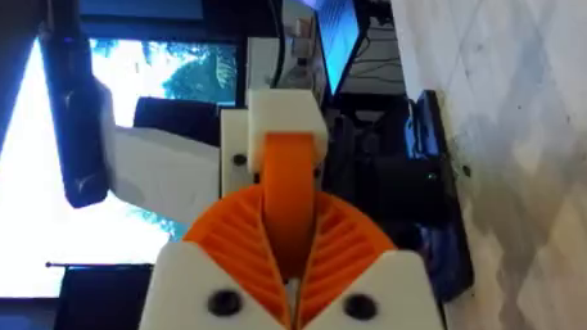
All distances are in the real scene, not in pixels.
The distance separating pixel column 337, row 75 and pixel column 298, row 226 is roughly 3 feet.
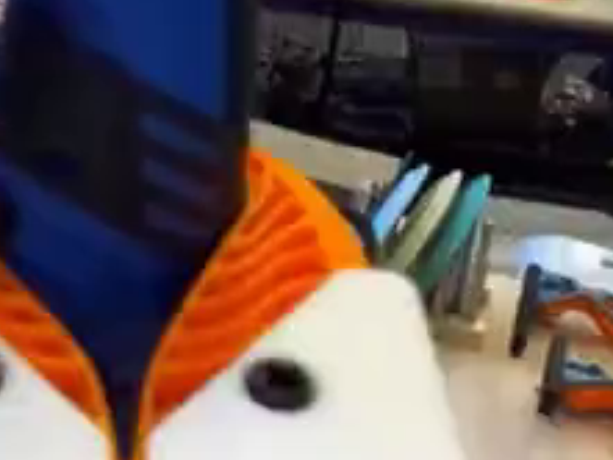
The distance separating pixel column 594, row 292 and pixel column 370, row 92 is roughly 7 feet.
